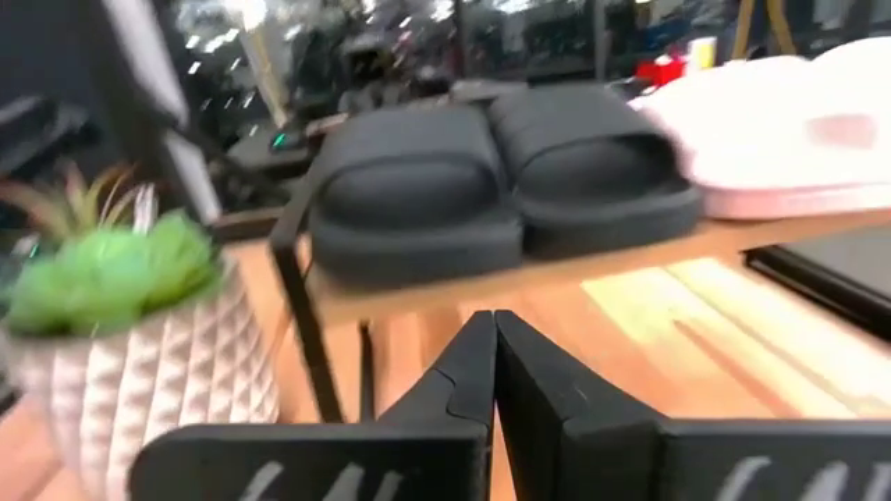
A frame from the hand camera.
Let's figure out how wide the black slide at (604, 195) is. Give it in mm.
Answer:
83 millimetres
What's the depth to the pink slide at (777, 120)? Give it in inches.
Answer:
8.4 inches
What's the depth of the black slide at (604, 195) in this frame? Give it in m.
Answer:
0.219 metres
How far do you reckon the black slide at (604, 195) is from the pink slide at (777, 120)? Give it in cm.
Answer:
8.9 centimetres
